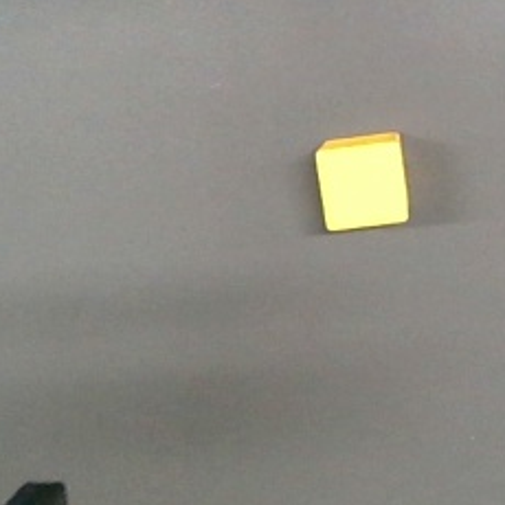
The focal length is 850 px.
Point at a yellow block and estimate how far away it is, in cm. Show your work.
Position in the image: (363, 185)
Edges: (356, 136), (368, 227)
Apparent span = √((368 - 356)² + (227 - 136)²) = 92 px
Actual span ≈ 5.7 cm
Distance from the camera = focal length · actual span / apparent span = 850 · 5.7 / 92 = 52.7 cm
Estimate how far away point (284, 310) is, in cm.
58.3
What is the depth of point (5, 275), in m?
0.59
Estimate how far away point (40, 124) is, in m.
0.57
